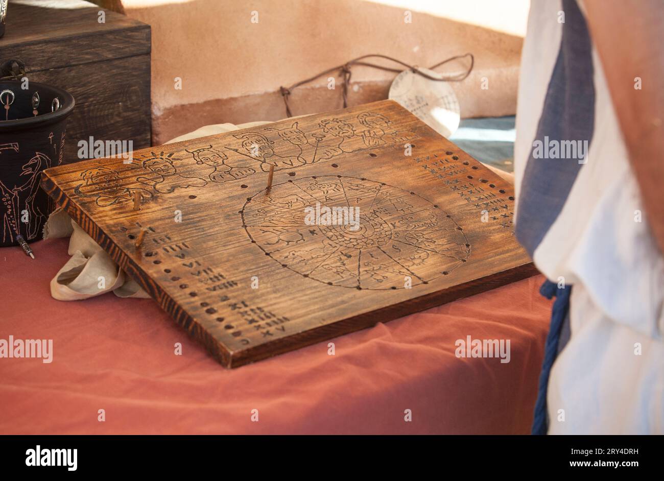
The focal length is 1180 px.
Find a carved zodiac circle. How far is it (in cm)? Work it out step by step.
Location: (354, 233)
Edges: (240, 213), (469, 250)
Size in the image = sqrt((469 - 240)**2 + (250 - 213)**2) = 232 px
True size ~ 19.6 cm
Depth = focal length * true size / size in the image = 1180 * 19.6 / 232 = 99.7 cm
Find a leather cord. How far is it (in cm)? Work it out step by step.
Location: (360, 61)
Edges: (279, 88), (473, 61)
Size in the image = sqrt((473 - 279)**2 + (88 - 61)**2) = 196 px
True size ~ 26.9 cm
Depth = focal length * true size / size in the image = 1180 * 26.9 / 196 = 161.9 cm
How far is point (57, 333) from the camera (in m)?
0.923
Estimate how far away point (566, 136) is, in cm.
76.8
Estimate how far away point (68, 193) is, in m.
1.001
